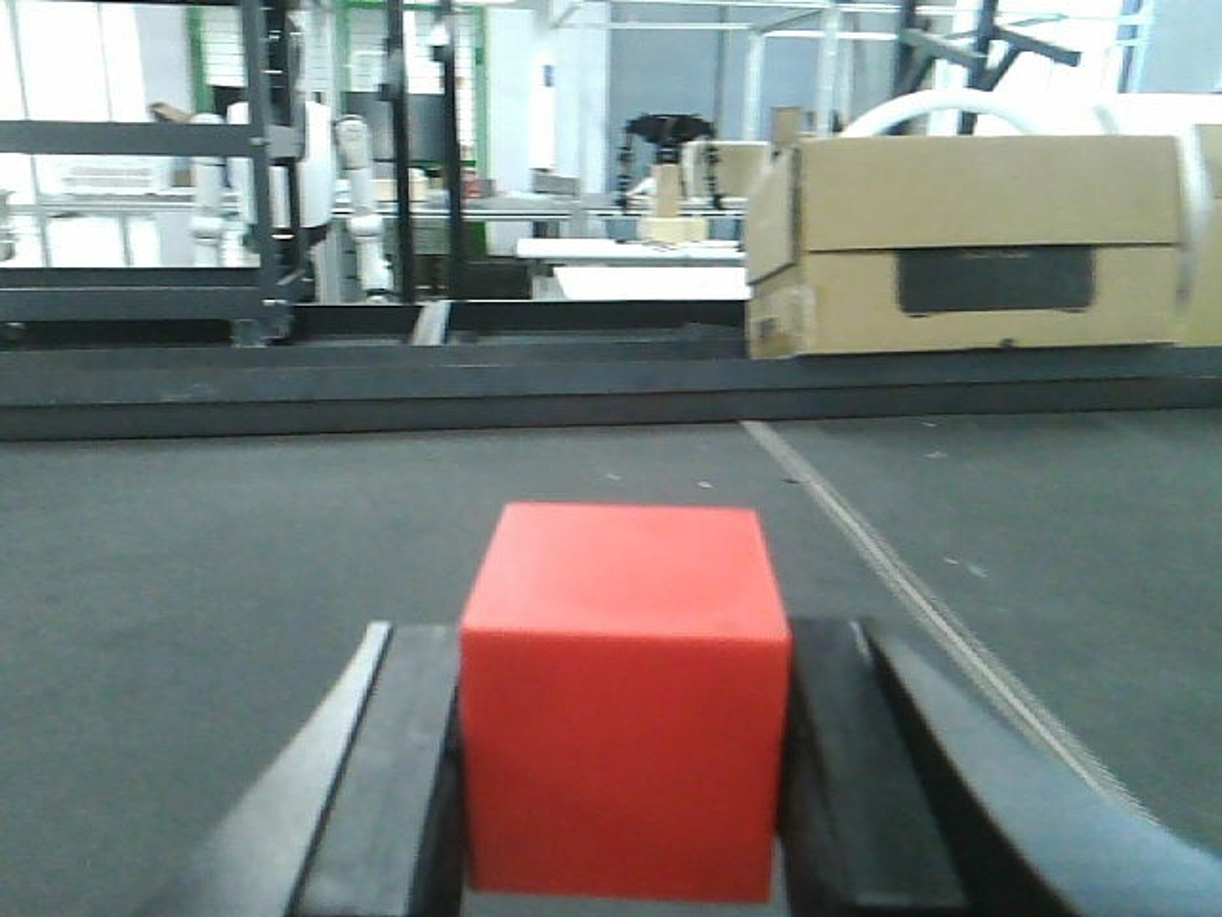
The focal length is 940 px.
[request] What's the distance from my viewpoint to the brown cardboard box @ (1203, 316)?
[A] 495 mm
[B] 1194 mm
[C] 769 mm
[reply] B
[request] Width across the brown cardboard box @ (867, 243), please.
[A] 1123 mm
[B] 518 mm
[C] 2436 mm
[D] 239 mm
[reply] D
